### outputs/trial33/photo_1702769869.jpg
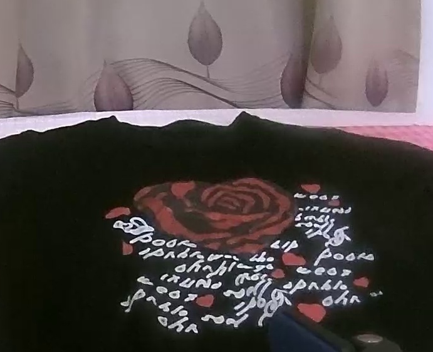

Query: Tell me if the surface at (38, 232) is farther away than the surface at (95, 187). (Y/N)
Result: N
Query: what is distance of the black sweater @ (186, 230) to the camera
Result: 37.3 centimeters
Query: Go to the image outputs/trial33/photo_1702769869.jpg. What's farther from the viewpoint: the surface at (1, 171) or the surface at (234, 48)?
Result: The surface at (234, 48)
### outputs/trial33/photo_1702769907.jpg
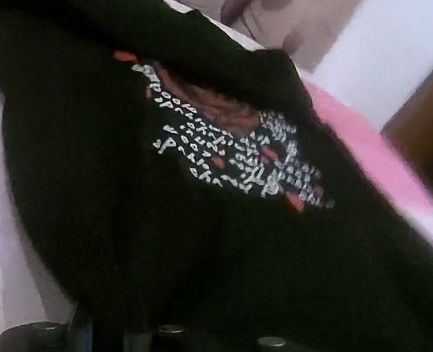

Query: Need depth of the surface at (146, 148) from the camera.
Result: 27.5 centimeters
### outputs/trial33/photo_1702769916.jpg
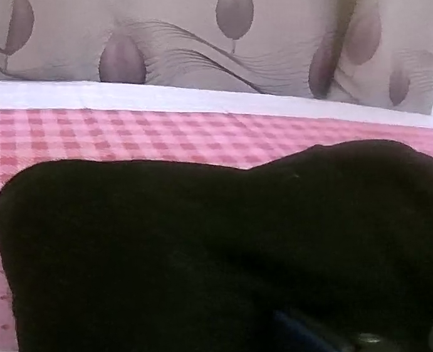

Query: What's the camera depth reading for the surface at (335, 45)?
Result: 62.3 centimeters
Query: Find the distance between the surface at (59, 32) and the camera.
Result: 46.5 centimeters
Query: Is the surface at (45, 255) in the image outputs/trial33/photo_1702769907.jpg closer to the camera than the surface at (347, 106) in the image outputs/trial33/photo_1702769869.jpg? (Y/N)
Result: Y
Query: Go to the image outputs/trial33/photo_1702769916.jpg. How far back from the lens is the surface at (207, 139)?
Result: 43.2 centimeters
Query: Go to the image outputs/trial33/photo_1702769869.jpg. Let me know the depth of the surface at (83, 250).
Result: 33.5 centimeters
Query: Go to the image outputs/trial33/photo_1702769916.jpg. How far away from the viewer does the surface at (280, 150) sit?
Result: 45.6 centimeters
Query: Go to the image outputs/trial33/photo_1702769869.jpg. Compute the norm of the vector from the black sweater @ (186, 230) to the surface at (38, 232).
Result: 11.7 centimeters
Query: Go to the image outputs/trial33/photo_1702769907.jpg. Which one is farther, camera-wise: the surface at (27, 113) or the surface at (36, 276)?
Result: The surface at (27, 113)
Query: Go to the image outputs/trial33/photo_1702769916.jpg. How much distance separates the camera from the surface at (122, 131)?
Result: 41.2 centimeters
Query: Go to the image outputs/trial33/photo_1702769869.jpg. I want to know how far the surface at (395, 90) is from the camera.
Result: 81.6 centimeters
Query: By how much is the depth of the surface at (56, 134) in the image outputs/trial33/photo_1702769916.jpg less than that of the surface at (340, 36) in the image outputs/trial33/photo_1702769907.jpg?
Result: 52.1 centimeters
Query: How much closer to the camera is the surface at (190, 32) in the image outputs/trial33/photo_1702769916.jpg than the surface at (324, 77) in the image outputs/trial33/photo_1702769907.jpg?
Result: 43.1 centimeters
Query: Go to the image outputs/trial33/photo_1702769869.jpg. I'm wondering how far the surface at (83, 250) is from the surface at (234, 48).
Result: 46.7 centimeters
